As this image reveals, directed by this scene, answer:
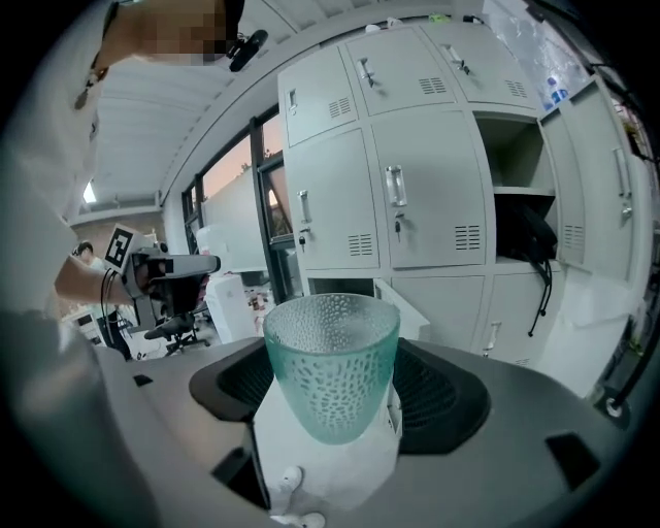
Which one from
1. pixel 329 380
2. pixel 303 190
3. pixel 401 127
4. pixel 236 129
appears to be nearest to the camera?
pixel 329 380

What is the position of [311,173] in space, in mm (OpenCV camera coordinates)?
(-64, -287, 462)

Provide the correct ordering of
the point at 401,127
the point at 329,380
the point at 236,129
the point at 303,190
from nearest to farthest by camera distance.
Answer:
the point at 329,380 → the point at 401,127 → the point at 303,190 → the point at 236,129

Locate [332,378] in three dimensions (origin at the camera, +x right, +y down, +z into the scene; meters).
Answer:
(0.000, 0.049, 0.057)

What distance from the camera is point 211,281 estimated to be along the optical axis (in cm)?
113.7

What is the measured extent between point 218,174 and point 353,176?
8.287 feet

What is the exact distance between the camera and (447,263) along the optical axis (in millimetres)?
352

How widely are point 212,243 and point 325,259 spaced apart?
1172 millimetres

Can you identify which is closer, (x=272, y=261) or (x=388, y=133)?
(x=388, y=133)

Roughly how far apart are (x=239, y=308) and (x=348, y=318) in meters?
1.483

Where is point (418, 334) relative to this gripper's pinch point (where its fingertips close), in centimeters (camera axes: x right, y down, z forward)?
(14.0, 5.8, 10.4)

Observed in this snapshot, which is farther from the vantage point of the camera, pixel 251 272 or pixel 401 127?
pixel 251 272

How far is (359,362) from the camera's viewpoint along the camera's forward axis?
0.057 metres

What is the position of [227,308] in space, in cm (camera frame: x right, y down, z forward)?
(-88.7, 39.3, 115.9)

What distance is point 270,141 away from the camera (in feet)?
4.548

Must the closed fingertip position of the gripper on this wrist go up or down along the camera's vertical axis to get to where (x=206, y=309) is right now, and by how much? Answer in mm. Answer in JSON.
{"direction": "down", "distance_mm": 597}

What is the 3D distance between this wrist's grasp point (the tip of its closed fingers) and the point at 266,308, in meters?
1.657

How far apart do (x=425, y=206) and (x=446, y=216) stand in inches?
2.25

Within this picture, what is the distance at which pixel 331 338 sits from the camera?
10.3cm

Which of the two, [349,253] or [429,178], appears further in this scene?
[349,253]

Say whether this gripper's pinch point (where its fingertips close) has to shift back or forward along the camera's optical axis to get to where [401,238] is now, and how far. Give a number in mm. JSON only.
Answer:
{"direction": "forward", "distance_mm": 285}

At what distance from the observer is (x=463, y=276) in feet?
1.114

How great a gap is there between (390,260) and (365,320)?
35.2 cm

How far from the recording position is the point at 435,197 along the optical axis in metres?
0.332

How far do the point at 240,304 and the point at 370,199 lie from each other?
54.97 inches

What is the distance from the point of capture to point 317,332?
101mm

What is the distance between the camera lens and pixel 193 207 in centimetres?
241.8
